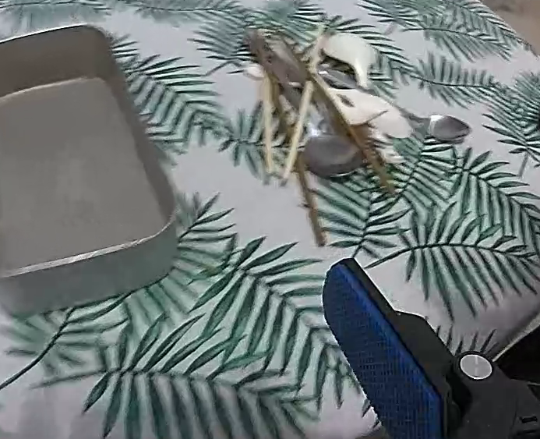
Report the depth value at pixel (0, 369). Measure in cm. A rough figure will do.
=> Approximately 23 cm.
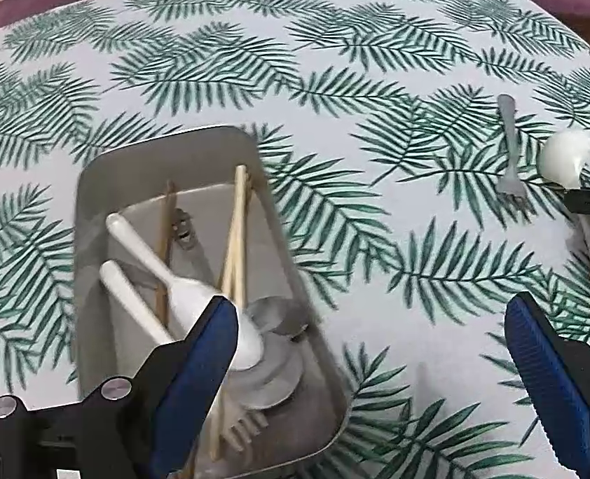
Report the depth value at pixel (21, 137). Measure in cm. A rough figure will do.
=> Approximately 36 cm.
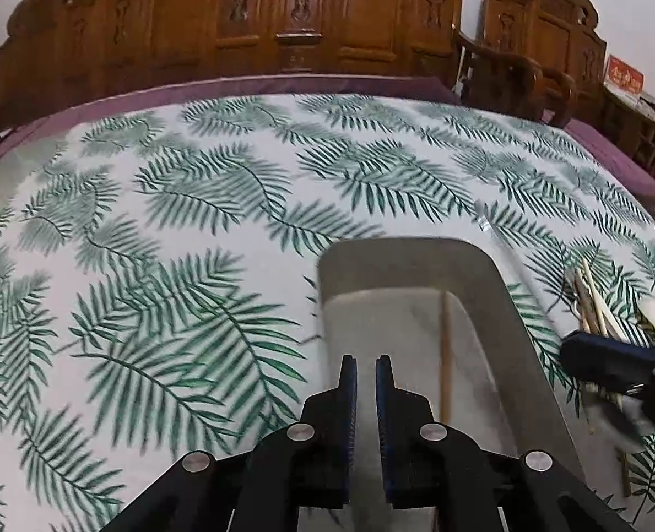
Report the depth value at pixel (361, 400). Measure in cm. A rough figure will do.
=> Approximately 20 cm.
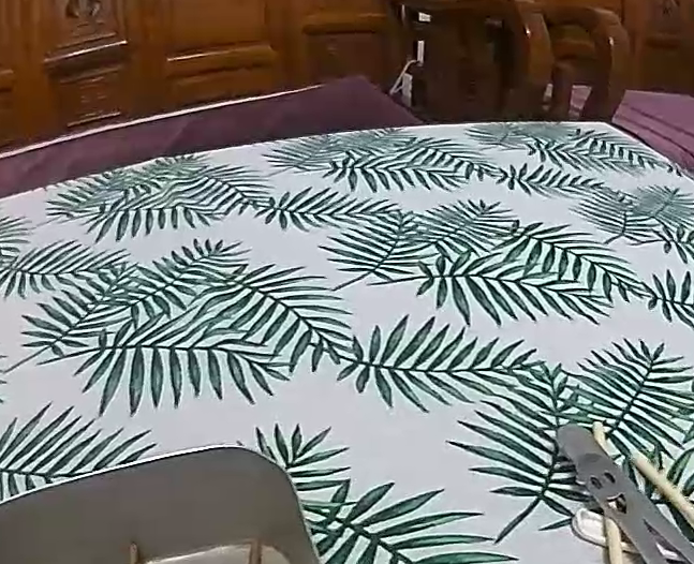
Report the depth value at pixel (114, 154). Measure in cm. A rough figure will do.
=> Approximately 101 cm.
